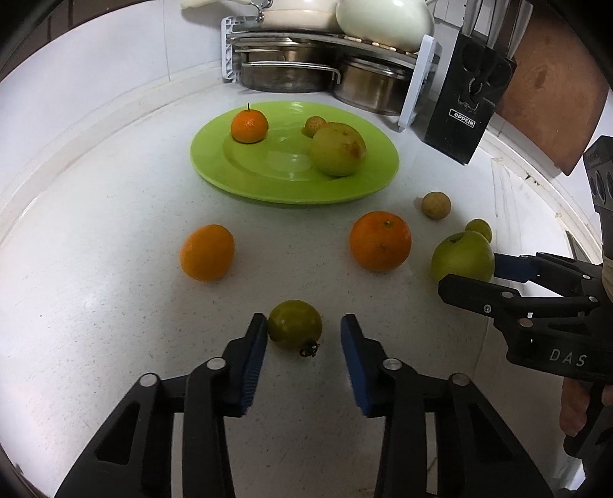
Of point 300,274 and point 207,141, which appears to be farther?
point 207,141

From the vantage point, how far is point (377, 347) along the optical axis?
3.47 inches

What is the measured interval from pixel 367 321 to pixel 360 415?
5.9cm

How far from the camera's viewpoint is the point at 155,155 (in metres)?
0.226

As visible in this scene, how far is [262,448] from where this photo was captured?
95 mm

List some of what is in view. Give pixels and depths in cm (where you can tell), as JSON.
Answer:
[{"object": "large green fruit", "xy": [337, 148], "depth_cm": 17.3}, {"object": "green plate", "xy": [245, 180], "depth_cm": 18.3}, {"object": "wooden board", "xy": [552, 88]}, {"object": "small brownish fruit", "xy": [314, 125]}, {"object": "black knife block", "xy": [467, 104], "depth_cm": 21.8}, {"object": "small green fruit", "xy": [294, 325], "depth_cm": 11.2}]

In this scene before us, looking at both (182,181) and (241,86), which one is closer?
(182,181)

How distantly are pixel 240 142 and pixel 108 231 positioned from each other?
16.6 cm

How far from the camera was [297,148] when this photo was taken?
23.4 centimetres

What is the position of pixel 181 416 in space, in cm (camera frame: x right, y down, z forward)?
(-6.9, 8.8, 9.8)

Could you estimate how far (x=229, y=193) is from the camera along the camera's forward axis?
19.3 cm

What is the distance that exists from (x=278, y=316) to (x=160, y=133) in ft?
1.058

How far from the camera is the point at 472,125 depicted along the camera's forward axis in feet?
0.767

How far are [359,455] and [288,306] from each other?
9.6 centimetres

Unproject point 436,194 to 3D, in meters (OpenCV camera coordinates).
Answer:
(0.123, -0.061, 0.187)

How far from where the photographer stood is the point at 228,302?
14.0 cm

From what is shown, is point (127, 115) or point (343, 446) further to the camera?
point (127, 115)

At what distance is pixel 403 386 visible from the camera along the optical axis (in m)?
0.063
